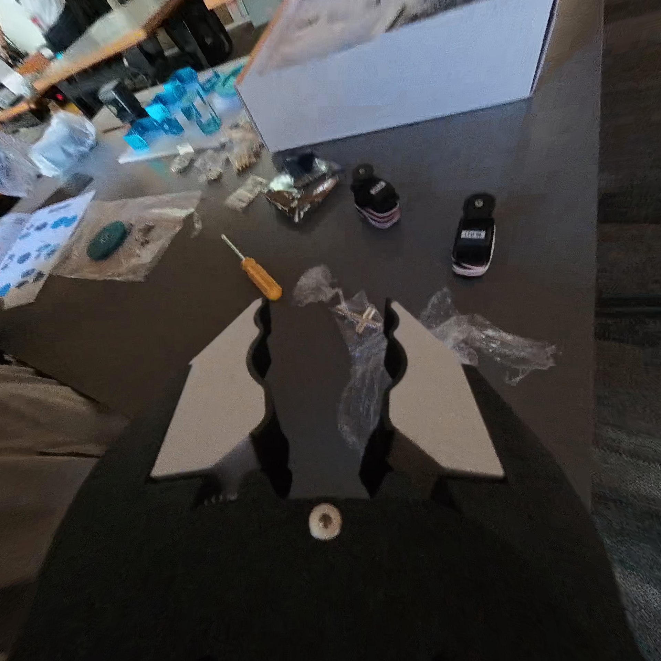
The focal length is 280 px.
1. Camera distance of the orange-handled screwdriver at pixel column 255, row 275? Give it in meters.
0.304 m.
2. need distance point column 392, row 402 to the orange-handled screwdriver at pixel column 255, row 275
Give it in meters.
0.260 m.
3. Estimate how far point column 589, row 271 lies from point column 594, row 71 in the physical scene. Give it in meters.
0.253 m.
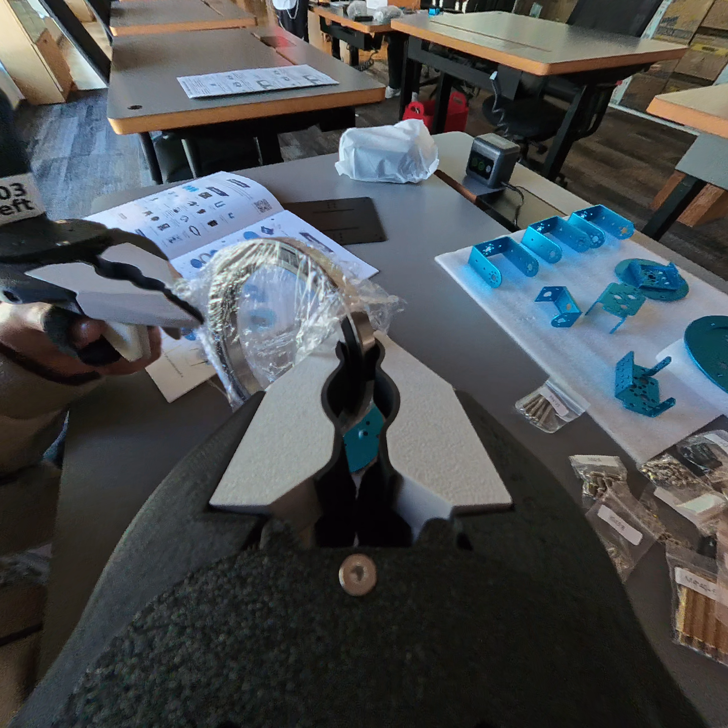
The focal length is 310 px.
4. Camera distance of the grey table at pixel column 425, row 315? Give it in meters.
0.359 m.
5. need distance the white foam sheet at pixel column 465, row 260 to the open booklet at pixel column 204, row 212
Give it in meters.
0.387 m.
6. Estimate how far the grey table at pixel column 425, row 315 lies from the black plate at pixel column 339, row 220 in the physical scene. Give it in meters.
0.234 m.
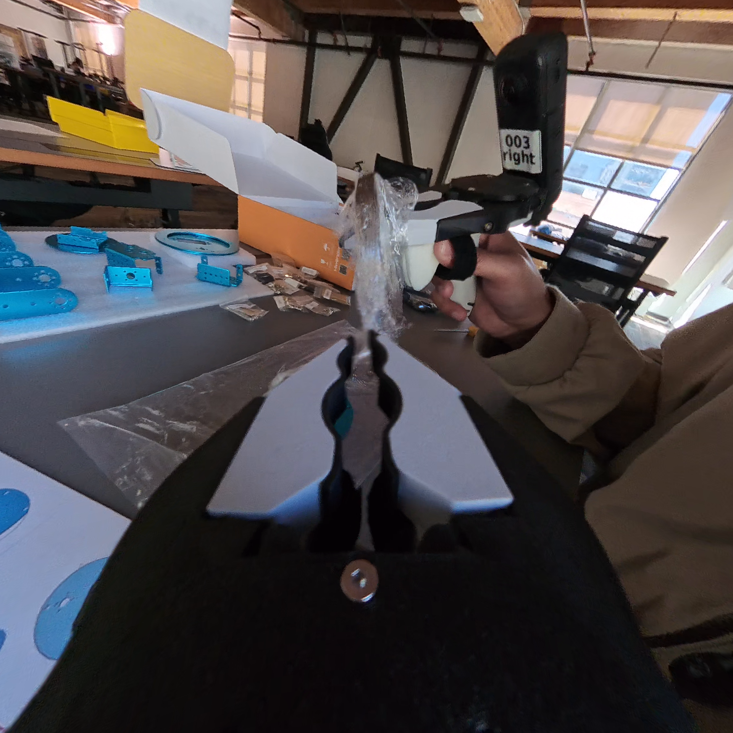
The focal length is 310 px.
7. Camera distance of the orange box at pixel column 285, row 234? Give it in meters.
0.563 m.
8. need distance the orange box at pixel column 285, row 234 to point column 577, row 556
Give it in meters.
0.606 m.
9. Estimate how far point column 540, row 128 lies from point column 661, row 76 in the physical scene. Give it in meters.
6.584 m.
